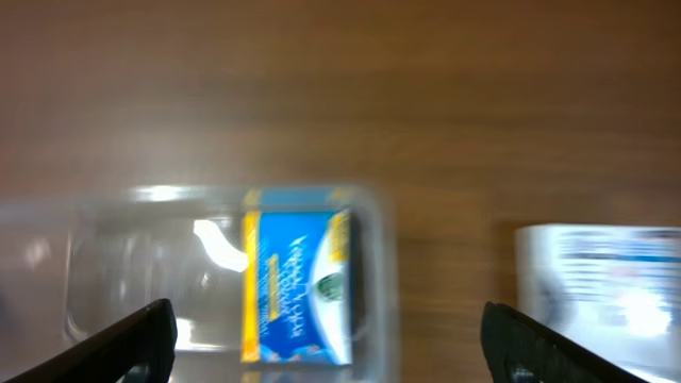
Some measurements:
- I want to know how far pixel x=117, y=106 is from pixel x=599, y=118.
[A] 0.441 metres
[B] 2.102 metres
[C] 0.962 metres
- A
- What's the range from the camera to pixel x=355, y=136?
[A] 0.142 metres
[B] 0.304 metres
[C] 0.208 metres
- B
- Depth reading at pixel x=599, y=118?
[A] 0.532 metres
[B] 0.275 metres
[C] 0.073 metres
[D] 0.142 metres
- B
- For this image, determine the depth of pixel x=69, y=321.
[A] 0.498 metres
[B] 0.319 metres
- B
- I'm trying to figure out if pixel x=117, y=106 or pixel x=642, y=314 is closer to the camera. Which?
[A] pixel x=117, y=106
[B] pixel x=642, y=314
- B
